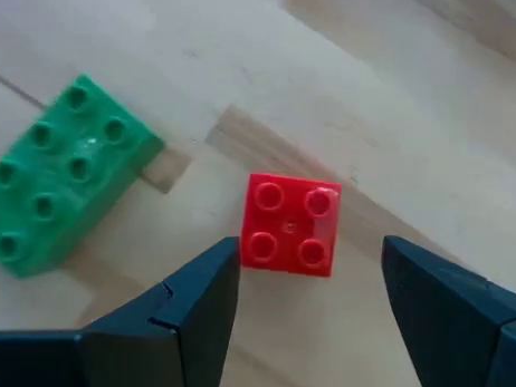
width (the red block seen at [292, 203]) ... 0.030 meters
